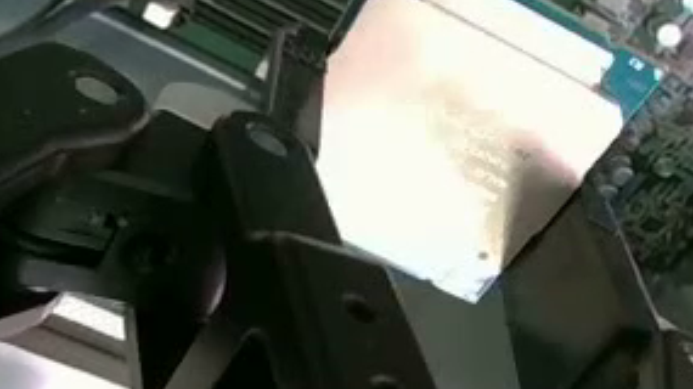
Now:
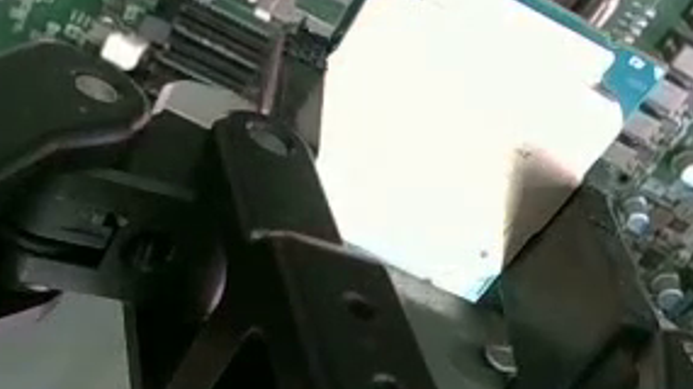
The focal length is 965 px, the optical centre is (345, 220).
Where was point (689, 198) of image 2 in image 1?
hidden
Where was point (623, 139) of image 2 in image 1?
hidden
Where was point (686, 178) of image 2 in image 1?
hidden
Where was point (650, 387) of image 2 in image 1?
on the gripper
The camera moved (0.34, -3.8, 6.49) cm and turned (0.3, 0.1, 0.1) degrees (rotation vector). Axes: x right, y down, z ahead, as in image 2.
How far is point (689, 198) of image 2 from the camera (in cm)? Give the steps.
Same point in image 1: hidden, so can't triangulate
Depth ≈ 27.5 cm
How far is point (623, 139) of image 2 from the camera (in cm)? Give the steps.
Same point in image 1: hidden, so can't triangulate
Depth ≈ 26.0 cm
